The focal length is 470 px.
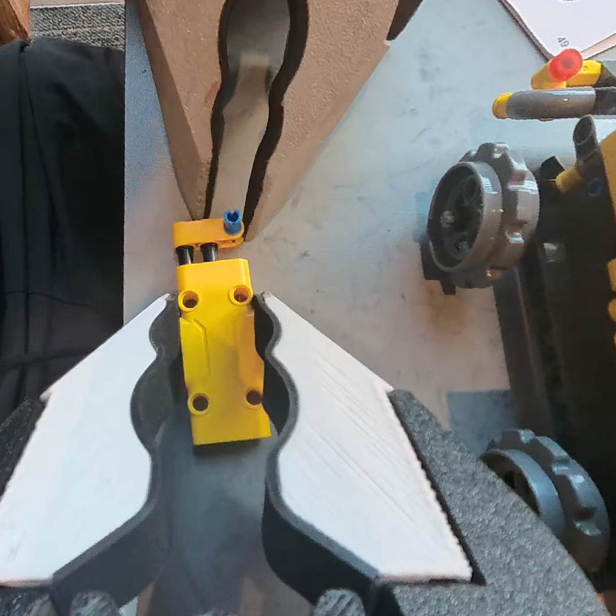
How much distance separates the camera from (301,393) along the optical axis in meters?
0.096

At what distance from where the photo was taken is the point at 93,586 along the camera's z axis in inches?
2.25

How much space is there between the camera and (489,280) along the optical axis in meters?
0.144

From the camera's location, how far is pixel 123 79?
0.298 meters

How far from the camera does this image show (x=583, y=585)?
2.71 inches

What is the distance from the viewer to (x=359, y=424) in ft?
0.295

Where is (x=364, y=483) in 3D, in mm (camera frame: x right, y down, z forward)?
(8, 29, 77)

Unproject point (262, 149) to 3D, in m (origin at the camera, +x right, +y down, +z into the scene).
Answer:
(-0.016, -0.046, 0.145)

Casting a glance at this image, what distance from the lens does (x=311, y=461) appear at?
0.262 feet

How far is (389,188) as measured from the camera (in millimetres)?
174

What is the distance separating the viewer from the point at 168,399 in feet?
0.344
